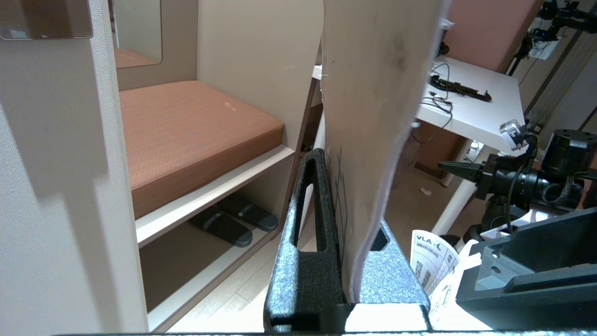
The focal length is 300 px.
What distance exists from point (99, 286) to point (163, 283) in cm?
52.4

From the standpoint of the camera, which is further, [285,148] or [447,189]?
[447,189]

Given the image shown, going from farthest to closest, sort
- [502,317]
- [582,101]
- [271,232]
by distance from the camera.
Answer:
[582,101]
[271,232]
[502,317]

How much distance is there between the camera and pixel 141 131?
0.784 m

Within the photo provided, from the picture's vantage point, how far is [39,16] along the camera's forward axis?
250 mm

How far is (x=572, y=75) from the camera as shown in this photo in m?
2.648

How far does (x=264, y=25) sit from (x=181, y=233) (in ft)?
2.478

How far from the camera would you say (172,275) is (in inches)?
37.70

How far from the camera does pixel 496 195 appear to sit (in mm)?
563

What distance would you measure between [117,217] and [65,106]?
0.564 ft

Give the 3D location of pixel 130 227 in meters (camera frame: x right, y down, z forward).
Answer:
(-0.247, 0.082, 0.451)

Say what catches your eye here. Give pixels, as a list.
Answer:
- sign [373,94]

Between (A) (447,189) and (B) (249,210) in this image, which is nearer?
(B) (249,210)

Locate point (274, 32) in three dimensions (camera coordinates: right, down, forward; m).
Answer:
(-0.068, -0.423, 0.920)

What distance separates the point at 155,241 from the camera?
1.036 metres

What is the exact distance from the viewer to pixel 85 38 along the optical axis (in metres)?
0.284

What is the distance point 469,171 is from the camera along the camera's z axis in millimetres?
570

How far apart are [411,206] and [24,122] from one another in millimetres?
1752
